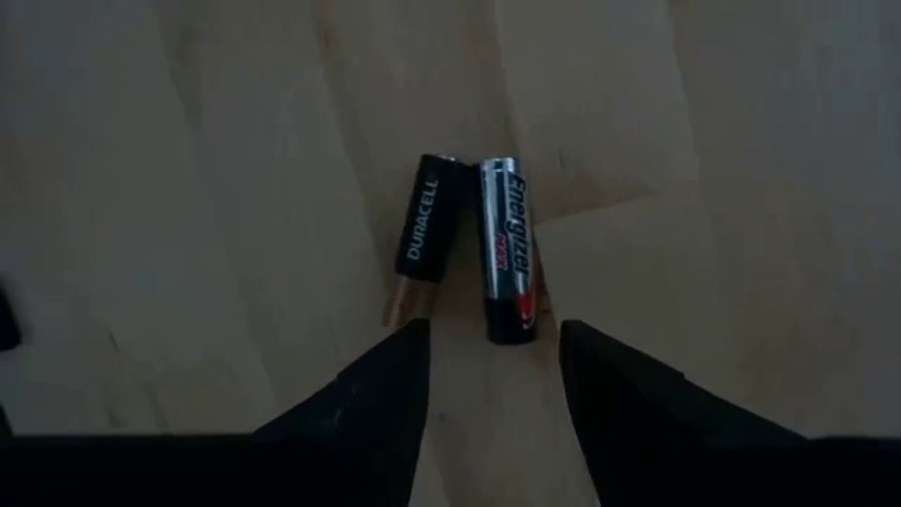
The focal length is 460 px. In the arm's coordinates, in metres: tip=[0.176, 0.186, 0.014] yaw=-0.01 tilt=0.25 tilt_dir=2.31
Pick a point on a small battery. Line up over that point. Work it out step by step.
Small battery: pixel (504, 224)
Spot straight below the gripper: (499, 328)
Gap right in the picture: about 0.001 m
Gap up in the picture: about 0.025 m
Picture right, in the arm's axes = (cos(yaw), sin(yaw)) = (cos(-0.01), sin(-0.01)) = (1.000, -0.010)
Picture up, in the arm's axes = (-sin(yaw), cos(yaw)) = (0.010, 1.000)
Move = gap right * picture right + gap up * picture up = 0.001 * (1.000, -0.010) + 0.025 * (0.010, 1.000) = (0.001, 0.025) m
New position = tip + move = (0.176, 0.186) + (0.001, 0.025) = (0.177, 0.211) m
Distance to move = sqrt(0.001^2 + 0.025^2) = 0.025 m
Lined up already (within 0.02 m)? 0.025 >= 0.02, so no
